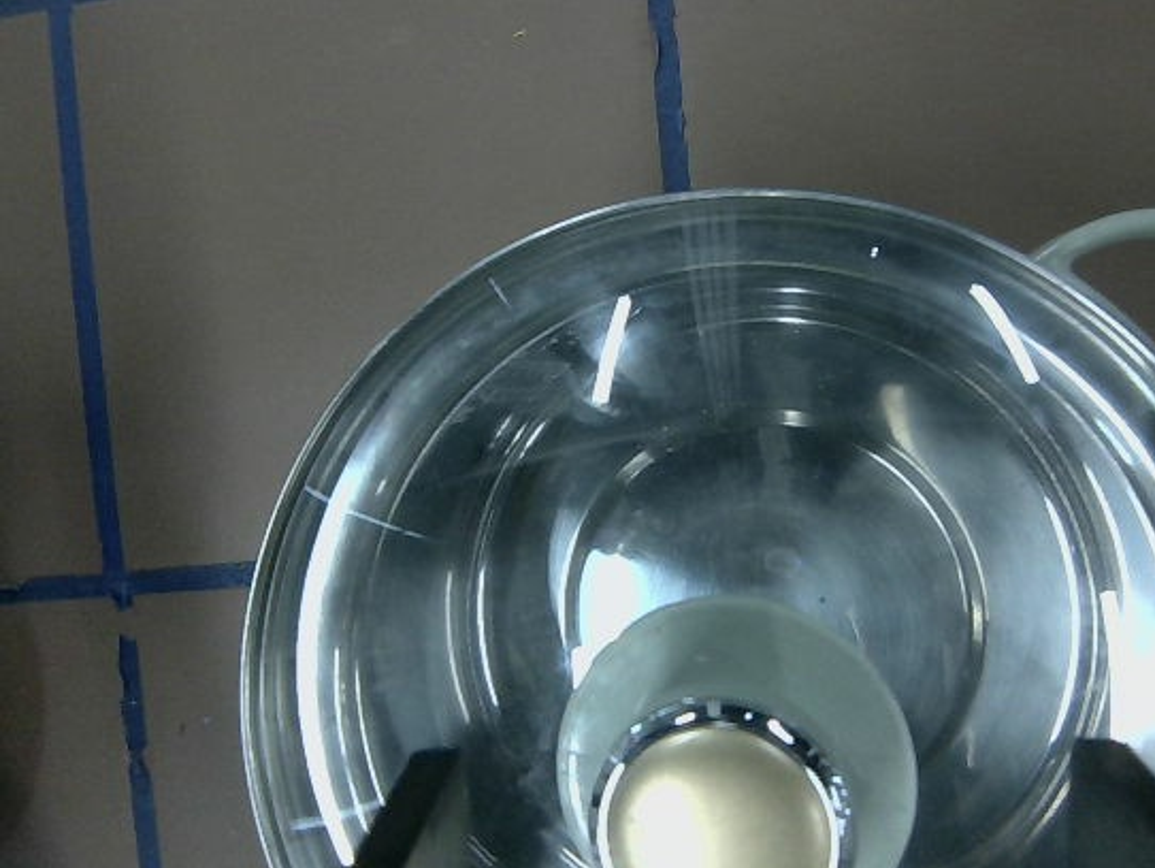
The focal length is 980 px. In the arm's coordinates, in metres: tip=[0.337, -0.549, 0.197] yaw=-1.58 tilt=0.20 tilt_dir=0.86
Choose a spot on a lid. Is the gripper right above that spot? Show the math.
Lid: pixel (925, 497)
Going straight down, the gripper lands at: (763, 764)
Offset right in the picture ≈ 0.039 m
Offset up in the picture ≈ 0.035 m
Picture right, in the arm's axes = (cos(yaw), sin(yaw)) = (cos(-1.58), sin(-1.58)) = (-0.009, -1.000)
Picture up, in the arm's axes = (-sin(yaw), cos(yaw)) = (1.000, -0.009)
Move = offset right · picture right + offset up · picture up = 0.039 · (-0.009, -1.000) + 0.035 · (1.000, -0.009) = (0.035, -0.039) m
Target = tip + move = (0.337, -0.549) + (0.035, -0.039) = (0.372, -0.588) m
Distance to move = √(0.035² + (-0.039)²) = 0.052 m
Lined up (within 0.02 m)? 0.052 ≥ 0.02, so no
